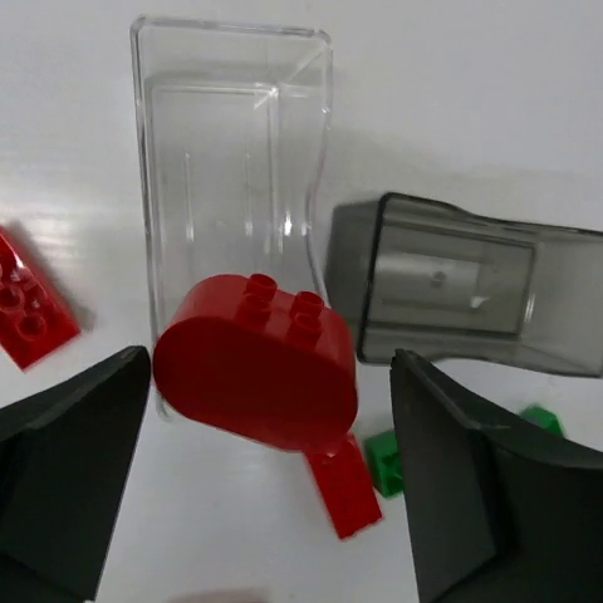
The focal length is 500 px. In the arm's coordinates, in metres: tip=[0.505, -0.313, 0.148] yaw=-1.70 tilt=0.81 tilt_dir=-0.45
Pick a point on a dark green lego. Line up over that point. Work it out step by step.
Dark green lego: at (383, 459)
Where the gripper would land: (261, 361)
Offset right in the picture ≈ 0.108 m
Offset up in the picture ≈ -0.093 m
Picture right, in the arm's axes = (cos(yaw), sin(yaw)) = (cos(-1.70), sin(-1.70)) = (-0.129, -0.992)
Picture up, in the arm's axes = (-sin(yaw), cos(yaw)) = (0.992, -0.129)
Move = offset right * picture right + offset up * picture up = 0.108 * (-0.129, -0.992) + (-0.093) * (0.992, -0.129) = (-0.106, -0.095) m
New position = tip + move = (0.505, -0.313) + (-0.106, -0.095) = (0.399, -0.408) m
Length of the move = sqrt((-0.106)^2 + (-0.095)^2) = 0.142 m
Lined up to begin with (within 0.02 m)? 0.142 >= 0.02, so no
